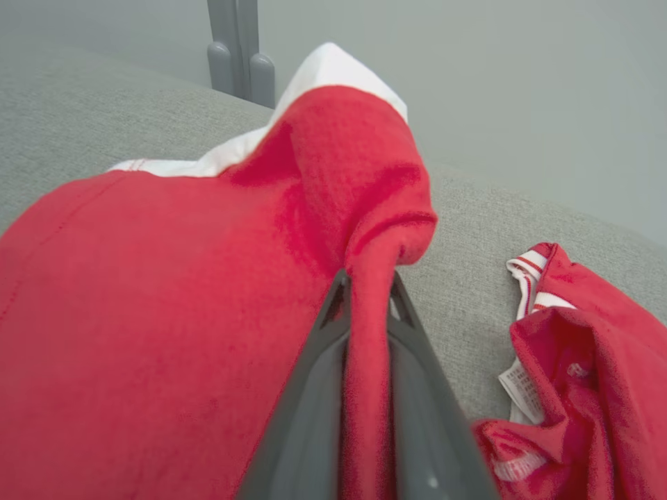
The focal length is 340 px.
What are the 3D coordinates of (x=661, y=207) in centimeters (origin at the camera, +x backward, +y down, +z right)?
(-53.6, -7.3, 55.6)

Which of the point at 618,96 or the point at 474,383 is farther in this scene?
the point at 618,96

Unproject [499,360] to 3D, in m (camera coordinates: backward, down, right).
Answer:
(-0.182, 0.060, 0.091)

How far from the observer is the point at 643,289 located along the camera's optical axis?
241mm

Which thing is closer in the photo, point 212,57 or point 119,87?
point 119,87

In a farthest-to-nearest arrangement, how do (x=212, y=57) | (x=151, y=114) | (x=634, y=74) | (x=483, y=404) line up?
1. (x=212, y=57)
2. (x=634, y=74)
3. (x=151, y=114)
4. (x=483, y=404)

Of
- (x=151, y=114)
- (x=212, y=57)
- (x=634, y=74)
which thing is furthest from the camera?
(x=212, y=57)

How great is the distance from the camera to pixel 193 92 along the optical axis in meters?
0.28

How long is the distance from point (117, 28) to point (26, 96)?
1.434ft

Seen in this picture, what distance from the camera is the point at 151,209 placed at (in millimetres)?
170

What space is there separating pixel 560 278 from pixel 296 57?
0.49 m

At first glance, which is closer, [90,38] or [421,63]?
[421,63]

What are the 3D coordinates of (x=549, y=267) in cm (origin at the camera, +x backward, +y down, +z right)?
(-19.8, 1.1, 13.0)

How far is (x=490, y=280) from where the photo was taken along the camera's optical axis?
215mm

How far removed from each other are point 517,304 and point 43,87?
353mm

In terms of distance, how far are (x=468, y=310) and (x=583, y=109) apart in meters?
0.44

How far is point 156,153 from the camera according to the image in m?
0.23

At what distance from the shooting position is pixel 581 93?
44.2 cm

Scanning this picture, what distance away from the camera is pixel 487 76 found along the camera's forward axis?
46.1cm

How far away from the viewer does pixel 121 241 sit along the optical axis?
6.18 inches

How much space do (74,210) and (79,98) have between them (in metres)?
0.13

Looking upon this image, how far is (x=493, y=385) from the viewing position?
17.3 centimetres

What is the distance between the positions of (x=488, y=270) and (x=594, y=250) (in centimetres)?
11.1
